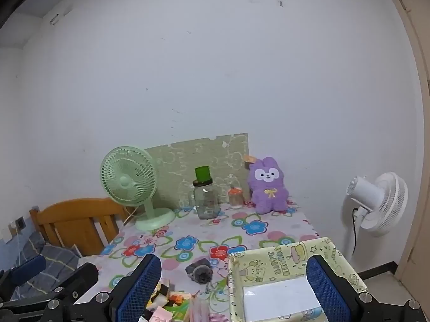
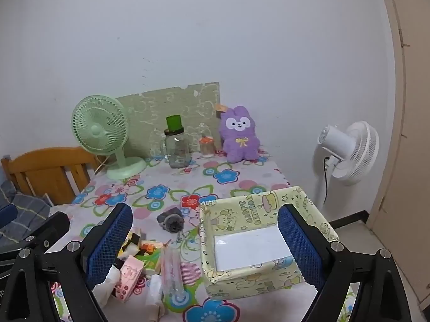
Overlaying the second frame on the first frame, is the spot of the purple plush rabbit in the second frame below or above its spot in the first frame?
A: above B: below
A
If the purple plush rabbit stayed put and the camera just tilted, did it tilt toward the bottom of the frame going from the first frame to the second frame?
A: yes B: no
A
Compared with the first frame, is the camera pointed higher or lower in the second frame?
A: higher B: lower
B
